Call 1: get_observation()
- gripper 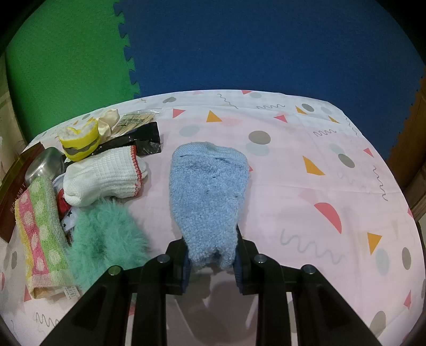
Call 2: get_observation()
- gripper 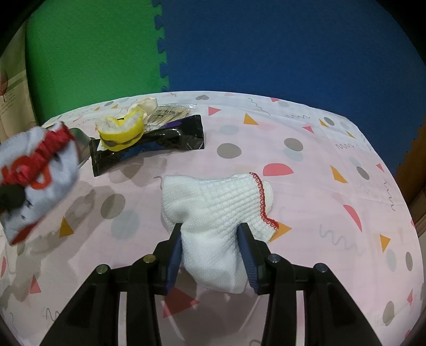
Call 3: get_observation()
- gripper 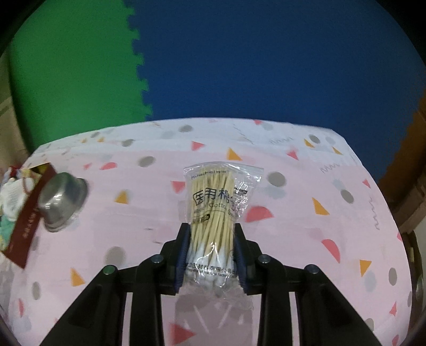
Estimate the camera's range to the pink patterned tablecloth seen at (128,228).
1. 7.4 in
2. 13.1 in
1
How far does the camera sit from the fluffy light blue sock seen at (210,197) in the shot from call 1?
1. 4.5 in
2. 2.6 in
1
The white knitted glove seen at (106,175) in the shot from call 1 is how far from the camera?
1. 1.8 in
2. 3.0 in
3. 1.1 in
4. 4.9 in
4
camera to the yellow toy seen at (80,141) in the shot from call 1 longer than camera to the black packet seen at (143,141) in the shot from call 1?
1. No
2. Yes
1
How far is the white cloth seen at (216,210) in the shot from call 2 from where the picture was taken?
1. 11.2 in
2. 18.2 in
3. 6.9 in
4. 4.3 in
4
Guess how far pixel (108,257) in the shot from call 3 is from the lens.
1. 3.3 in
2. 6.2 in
2
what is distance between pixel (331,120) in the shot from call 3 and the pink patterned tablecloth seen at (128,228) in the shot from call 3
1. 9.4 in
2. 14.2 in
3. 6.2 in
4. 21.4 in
4
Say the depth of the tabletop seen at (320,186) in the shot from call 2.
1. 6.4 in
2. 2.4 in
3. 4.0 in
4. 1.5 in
1
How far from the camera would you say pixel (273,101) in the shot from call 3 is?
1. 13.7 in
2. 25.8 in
1
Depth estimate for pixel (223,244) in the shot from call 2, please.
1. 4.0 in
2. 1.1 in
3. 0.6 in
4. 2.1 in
1
